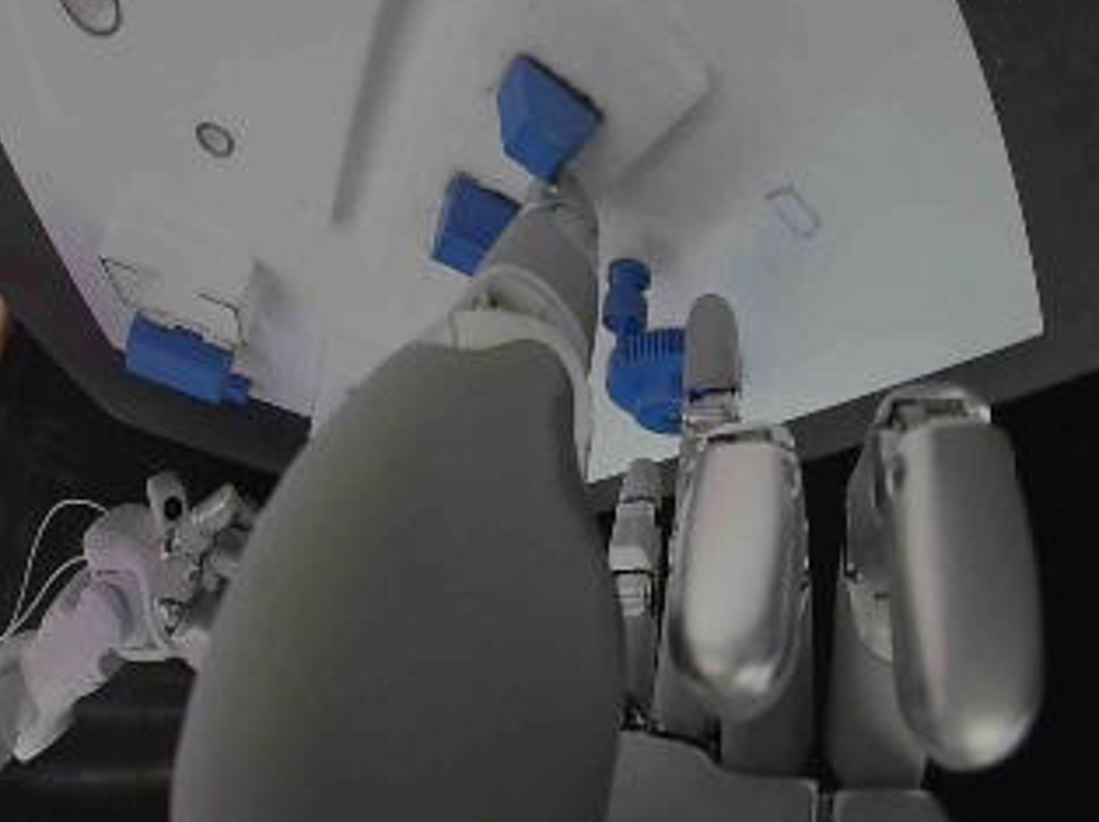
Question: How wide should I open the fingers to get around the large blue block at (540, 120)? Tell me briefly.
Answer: The estimated width of the large blue block at (540, 120) is 2.0 centimeters.

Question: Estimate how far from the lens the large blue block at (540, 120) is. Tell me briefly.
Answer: The distance between the lens and the large blue block at (540, 120) is 8.5 centimeters.

